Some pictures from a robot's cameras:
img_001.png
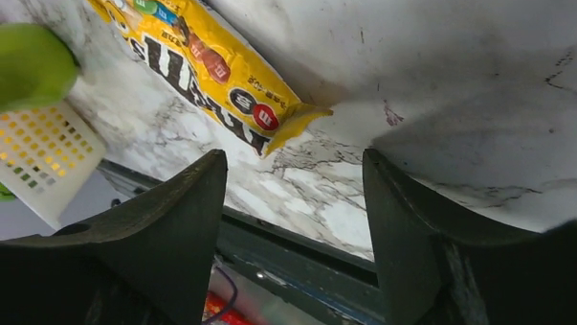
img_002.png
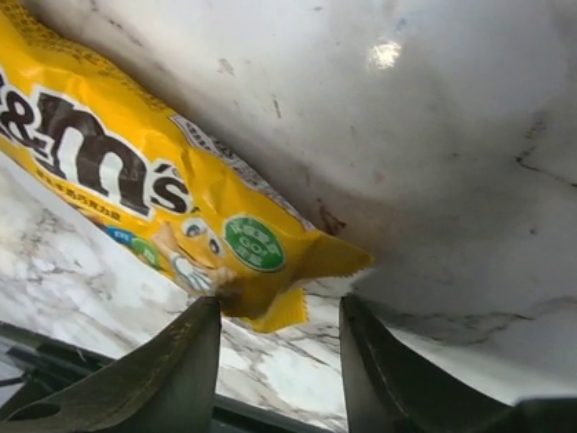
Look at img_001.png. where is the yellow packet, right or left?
left
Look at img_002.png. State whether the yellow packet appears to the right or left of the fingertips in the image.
left
